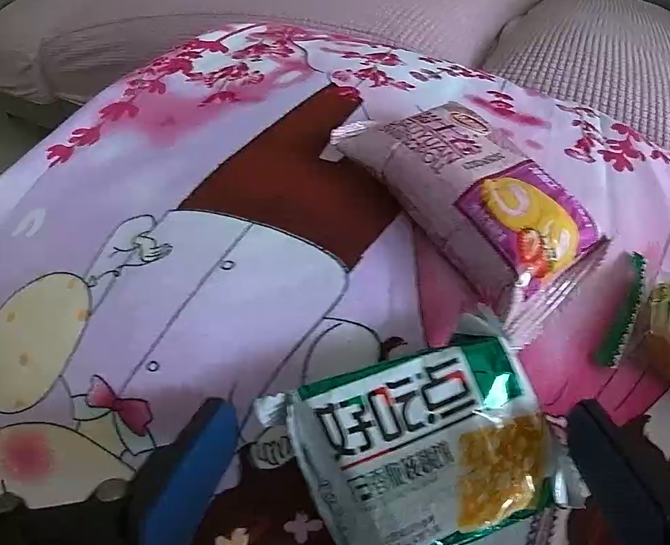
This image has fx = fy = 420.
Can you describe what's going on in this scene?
A few wrapped snack packets are lying on a fabric printed with cartoon figures and pink blossoms. Dark gripper fingers reach in from the bottom on either side of the nearest packet. Behind the fabric is some pale, textured upholstery or bedding.
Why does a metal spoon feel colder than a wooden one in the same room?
Metal conducts heat away from your hand faster than wood does.
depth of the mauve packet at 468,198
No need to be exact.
13cm
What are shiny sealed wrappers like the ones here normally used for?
Keeping snacks fresh
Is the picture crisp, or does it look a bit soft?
It looks a bit soft, with the fine print on the packaging hard to read.
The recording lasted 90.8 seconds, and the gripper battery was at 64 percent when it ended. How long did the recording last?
The recording lasted 90.8 seconds.
